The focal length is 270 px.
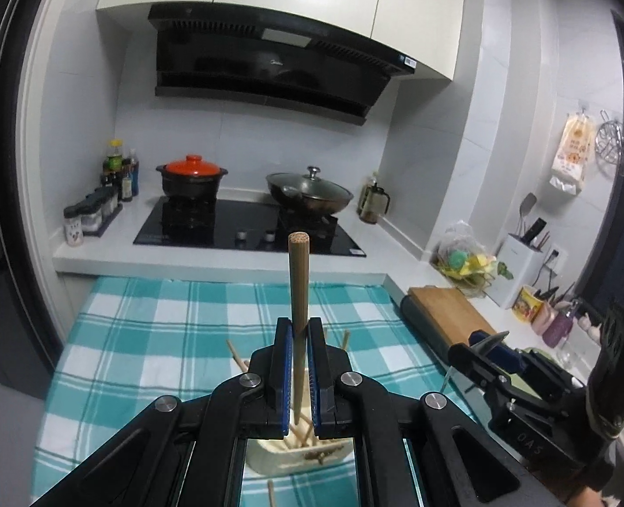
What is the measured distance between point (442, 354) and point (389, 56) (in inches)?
35.87

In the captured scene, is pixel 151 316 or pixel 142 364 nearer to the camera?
pixel 142 364

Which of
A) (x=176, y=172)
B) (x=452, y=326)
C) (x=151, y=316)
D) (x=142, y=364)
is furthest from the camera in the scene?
(x=176, y=172)

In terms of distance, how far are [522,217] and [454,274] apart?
1.272 ft

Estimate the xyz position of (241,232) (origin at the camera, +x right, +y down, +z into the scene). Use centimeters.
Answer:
(-21.2, -6.4, 80.3)

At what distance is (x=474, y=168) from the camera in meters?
0.874

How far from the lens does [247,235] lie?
856 millimetres

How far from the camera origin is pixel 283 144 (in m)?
1.128

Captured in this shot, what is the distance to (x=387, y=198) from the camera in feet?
3.964

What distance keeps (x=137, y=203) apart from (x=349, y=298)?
867 mm

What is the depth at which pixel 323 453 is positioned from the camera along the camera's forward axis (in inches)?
11.07

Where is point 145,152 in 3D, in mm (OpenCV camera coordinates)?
(-701, -434, 946)

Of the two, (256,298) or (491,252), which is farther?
(491,252)

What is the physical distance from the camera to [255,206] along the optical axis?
3.645 feet

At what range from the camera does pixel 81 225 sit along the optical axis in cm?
59.1

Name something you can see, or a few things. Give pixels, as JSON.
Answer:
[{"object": "wooden chopstick", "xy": [299, 283]}]

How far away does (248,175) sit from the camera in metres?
1.155

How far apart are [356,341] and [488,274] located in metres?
0.564
